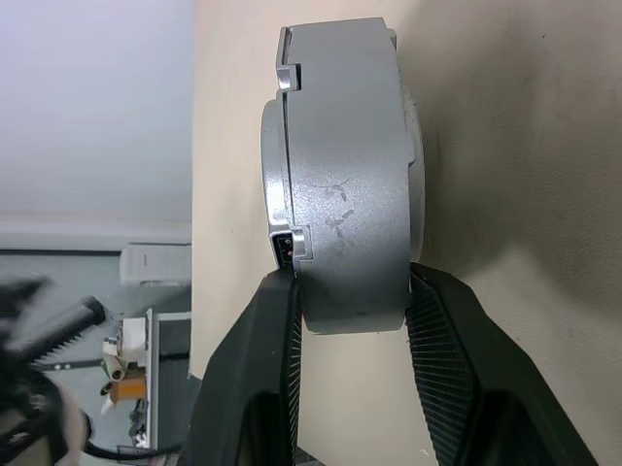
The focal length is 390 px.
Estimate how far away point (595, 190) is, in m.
0.087
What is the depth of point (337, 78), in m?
0.086
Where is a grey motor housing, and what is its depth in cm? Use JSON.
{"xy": [342, 150], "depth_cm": 8.1}
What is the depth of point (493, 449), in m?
0.062
